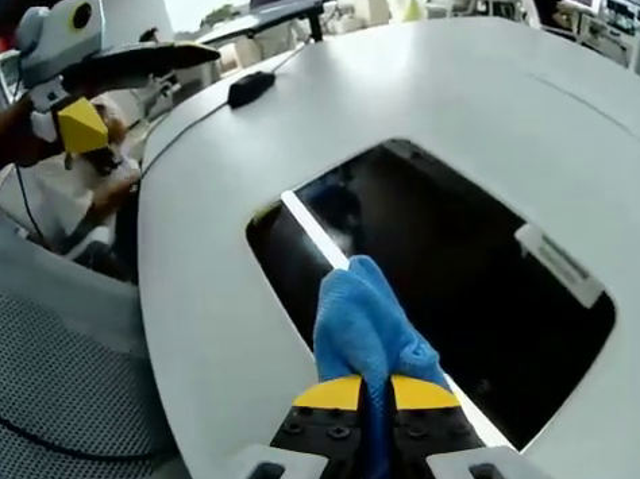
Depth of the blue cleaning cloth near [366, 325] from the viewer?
About 11.7 cm.
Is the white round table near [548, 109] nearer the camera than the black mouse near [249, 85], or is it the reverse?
The white round table.
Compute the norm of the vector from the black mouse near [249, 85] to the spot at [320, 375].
About 42.2 cm.
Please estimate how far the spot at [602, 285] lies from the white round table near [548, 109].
About 24.7 cm.
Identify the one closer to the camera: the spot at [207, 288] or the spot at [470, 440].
The spot at [470, 440].
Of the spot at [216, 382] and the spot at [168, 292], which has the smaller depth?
The spot at [216, 382].
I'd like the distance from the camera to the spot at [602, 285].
About 11.0 cm.
